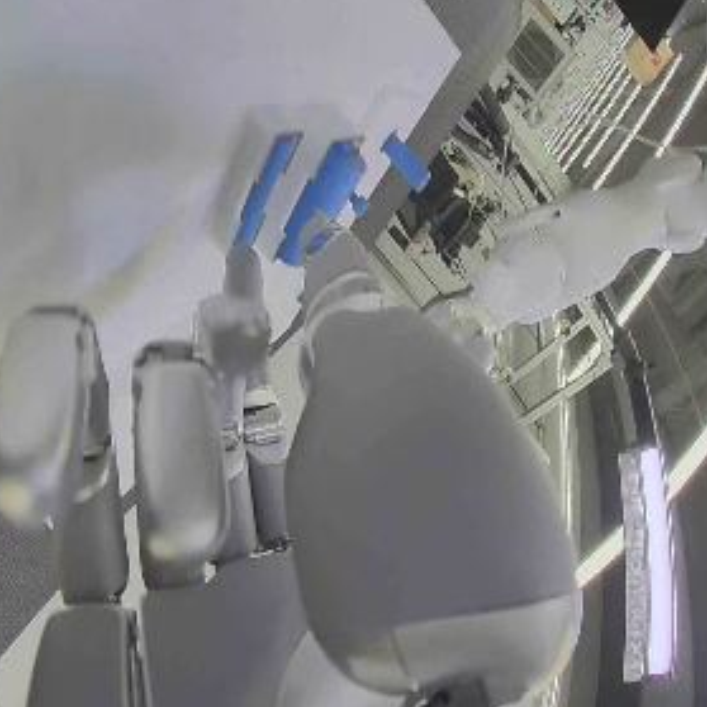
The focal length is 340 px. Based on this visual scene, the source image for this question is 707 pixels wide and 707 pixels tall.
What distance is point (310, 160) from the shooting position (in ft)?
0.454

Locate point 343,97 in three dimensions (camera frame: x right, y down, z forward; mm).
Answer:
(-3, -103, 154)

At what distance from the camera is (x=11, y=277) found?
59 mm

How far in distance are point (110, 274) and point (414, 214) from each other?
6.267 ft

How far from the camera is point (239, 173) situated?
11.7 cm

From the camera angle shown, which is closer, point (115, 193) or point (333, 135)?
point (115, 193)

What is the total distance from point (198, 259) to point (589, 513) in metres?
3.123

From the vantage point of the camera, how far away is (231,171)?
0.385 ft

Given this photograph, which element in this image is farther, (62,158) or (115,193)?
(115,193)

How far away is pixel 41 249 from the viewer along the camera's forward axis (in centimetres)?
6.4

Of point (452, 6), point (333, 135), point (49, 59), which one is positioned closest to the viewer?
point (49, 59)

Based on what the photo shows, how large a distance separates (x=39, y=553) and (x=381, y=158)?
0.382m

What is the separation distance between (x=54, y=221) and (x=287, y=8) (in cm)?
8.5

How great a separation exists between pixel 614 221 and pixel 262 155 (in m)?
0.459

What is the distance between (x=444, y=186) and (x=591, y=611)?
2542 millimetres

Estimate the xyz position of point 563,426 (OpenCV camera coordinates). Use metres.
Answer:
(1.781, 0.496, 2.581)

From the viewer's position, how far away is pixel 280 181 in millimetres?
135

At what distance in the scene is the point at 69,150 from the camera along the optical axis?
0.183 ft

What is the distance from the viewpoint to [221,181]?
0.118 metres

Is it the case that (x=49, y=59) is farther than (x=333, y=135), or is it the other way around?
(x=333, y=135)

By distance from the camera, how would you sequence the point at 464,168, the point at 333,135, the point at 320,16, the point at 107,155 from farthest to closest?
1. the point at 464,168
2. the point at 333,135
3. the point at 320,16
4. the point at 107,155

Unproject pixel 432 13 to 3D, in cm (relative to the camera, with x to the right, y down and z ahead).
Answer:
(5.3, -16.6, 16.8)

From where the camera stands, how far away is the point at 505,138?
696mm
